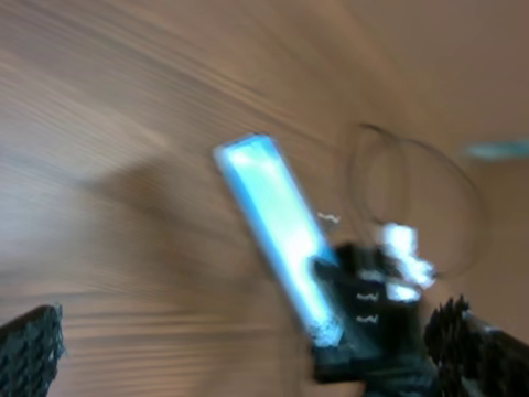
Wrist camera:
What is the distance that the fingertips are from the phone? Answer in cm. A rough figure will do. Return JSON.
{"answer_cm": 18}
